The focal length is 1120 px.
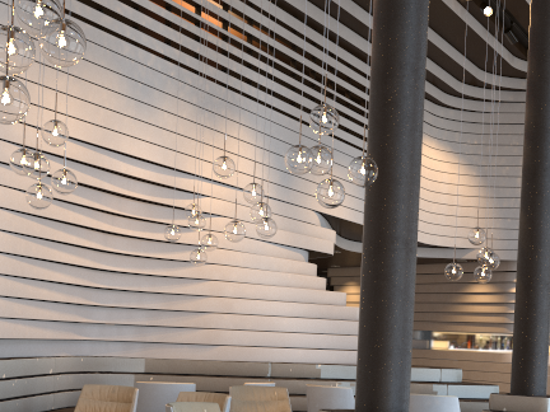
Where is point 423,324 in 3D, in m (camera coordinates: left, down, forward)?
(-2.89, 2.30, 21.71)

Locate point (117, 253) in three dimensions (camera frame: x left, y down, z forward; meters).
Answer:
(1.62, 0.50, 11.73)

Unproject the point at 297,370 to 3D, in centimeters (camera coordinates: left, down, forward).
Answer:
(-25, 187, 1271)

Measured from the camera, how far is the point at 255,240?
43.8ft

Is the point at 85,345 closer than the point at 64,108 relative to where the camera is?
No

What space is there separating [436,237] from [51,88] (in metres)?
10.5

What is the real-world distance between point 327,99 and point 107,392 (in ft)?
24.3

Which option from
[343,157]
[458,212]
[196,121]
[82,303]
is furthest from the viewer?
[458,212]

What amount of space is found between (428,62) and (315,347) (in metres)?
6.29

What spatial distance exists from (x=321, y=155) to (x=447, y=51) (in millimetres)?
11531

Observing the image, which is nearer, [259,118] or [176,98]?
[176,98]

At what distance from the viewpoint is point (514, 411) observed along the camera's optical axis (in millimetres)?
11282

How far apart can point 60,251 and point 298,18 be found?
18.3 feet

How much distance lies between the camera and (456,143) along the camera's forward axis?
774 inches

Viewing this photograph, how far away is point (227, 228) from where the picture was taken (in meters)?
8.76

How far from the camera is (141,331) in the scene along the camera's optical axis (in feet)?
40.1

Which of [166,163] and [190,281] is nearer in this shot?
[166,163]

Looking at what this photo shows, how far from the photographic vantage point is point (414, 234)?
765 cm

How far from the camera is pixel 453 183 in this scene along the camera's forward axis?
1958 centimetres

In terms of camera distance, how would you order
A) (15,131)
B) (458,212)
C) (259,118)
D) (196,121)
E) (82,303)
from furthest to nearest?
(458,212)
(259,118)
(196,121)
(82,303)
(15,131)

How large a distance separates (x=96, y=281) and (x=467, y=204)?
9.72m

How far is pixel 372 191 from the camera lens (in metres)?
7.67

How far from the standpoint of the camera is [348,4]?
15.0 m
